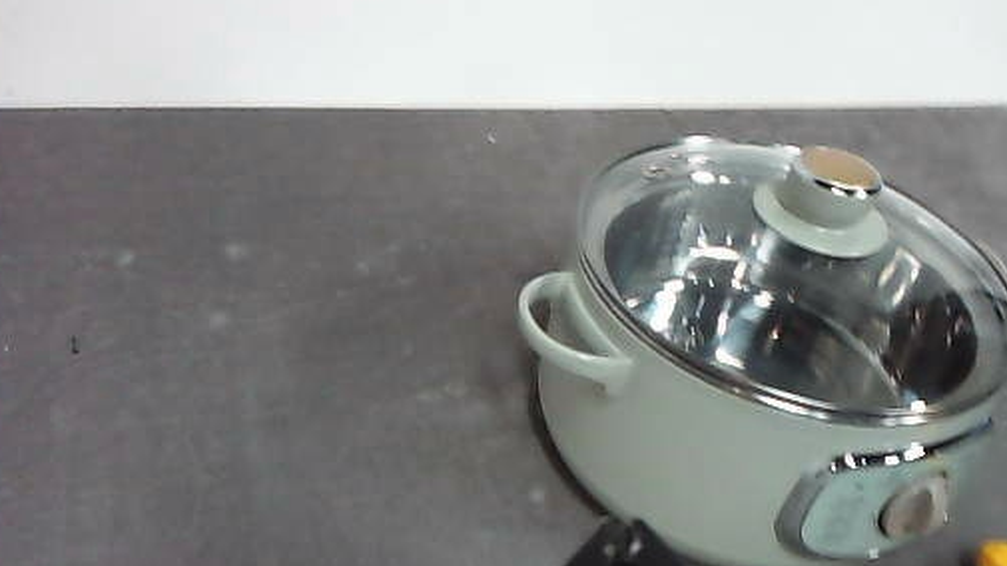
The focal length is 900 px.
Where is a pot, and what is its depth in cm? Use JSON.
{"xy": [770, 401], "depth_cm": 38.7}
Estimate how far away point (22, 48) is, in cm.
64.6
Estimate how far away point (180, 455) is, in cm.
47.0
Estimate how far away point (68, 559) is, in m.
0.415
